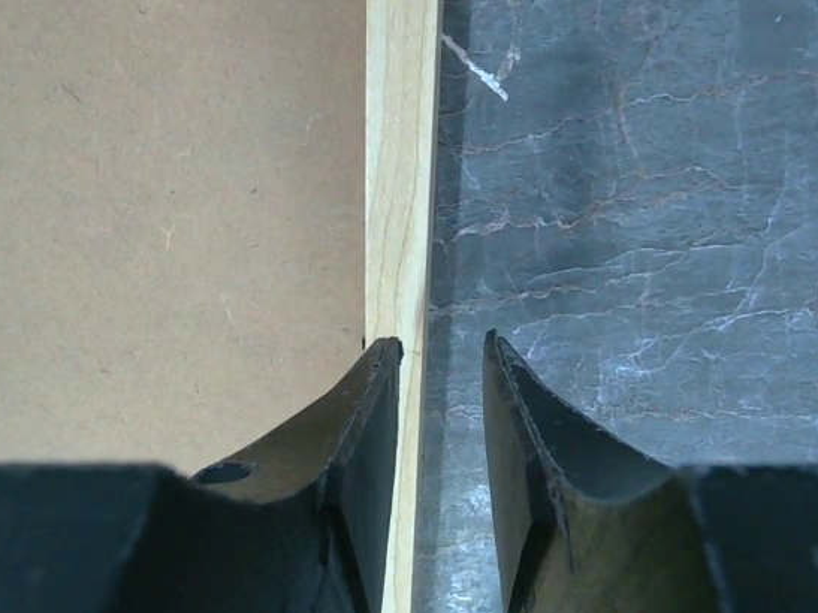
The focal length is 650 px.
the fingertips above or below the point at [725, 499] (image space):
above
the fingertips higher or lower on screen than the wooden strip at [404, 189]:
lower
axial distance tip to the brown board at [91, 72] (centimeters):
5.3
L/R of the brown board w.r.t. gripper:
left
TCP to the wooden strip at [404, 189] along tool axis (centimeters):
3.1
